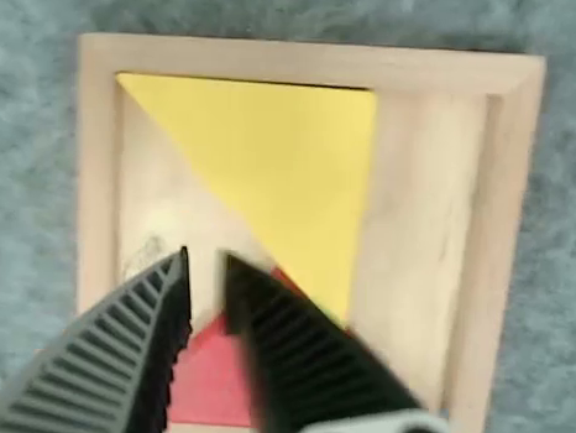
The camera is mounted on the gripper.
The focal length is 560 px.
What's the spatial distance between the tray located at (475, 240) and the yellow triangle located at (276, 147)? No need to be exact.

The 3D distance between the tray located at (475, 240) and the yellow triangle located at (276, 147) comes to 6 cm.

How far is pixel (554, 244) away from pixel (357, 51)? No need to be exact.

Measured point to point, pixel (554, 244) and pixel (357, 51) are 7 cm apart.

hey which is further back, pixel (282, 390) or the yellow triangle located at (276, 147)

Comparing pixel (282, 390) with the yellow triangle located at (276, 147), the object at greater depth is the yellow triangle located at (276, 147).

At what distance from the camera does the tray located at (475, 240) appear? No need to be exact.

The distance from the camera to the tray located at (475, 240) comes out to 16 cm.

